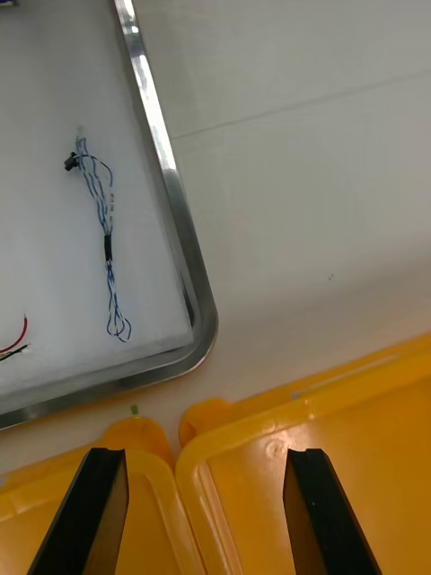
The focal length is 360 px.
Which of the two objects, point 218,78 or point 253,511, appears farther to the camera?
point 253,511

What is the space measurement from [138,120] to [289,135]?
118mm

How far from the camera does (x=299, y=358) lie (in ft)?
0.967

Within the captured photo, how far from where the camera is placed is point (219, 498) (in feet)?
0.947

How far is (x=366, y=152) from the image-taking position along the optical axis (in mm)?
290

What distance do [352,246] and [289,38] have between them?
0.566ft

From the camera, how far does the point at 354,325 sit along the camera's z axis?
0.299m

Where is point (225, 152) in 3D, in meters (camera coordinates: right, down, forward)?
(0.014, -0.105, 0.275)

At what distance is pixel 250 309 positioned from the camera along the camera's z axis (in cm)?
28.6

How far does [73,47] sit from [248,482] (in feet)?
1.181

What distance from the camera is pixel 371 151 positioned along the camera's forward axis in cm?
29.1

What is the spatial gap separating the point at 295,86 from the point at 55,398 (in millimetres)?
295

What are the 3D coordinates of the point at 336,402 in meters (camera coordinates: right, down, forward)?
(0.082, 0.073, 0.226)

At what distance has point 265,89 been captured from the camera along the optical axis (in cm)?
27.6

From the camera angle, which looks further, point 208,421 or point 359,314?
point 359,314

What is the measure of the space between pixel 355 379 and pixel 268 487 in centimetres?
13.5

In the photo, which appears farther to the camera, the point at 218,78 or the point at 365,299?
the point at 365,299

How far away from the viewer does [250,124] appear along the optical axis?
0.907 ft

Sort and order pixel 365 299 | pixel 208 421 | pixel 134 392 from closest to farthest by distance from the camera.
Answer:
pixel 208 421, pixel 134 392, pixel 365 299

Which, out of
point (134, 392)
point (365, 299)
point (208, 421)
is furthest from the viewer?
point (365, 299)

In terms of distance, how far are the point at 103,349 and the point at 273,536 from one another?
0.215 meters

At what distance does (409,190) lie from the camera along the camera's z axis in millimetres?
298

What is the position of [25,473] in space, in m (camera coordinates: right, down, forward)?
(-0.134, 0.137, 0.257)
